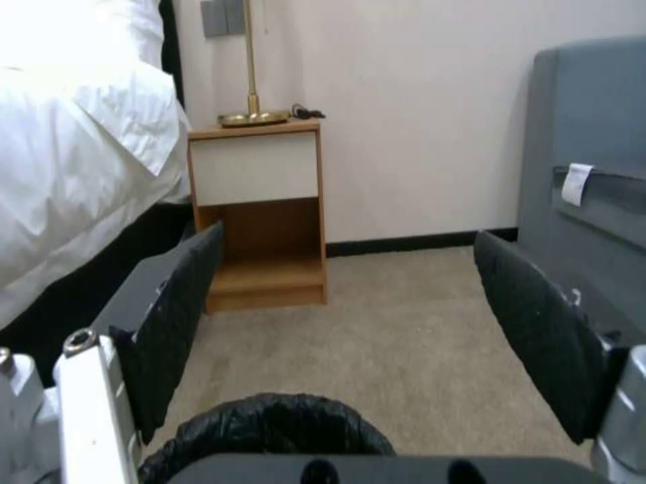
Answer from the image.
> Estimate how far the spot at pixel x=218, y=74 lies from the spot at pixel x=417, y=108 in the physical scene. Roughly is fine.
763 millimeters
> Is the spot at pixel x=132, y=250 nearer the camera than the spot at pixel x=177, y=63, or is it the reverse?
the spot at pixel x=132, y=250
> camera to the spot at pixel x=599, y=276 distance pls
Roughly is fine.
926 millimeters
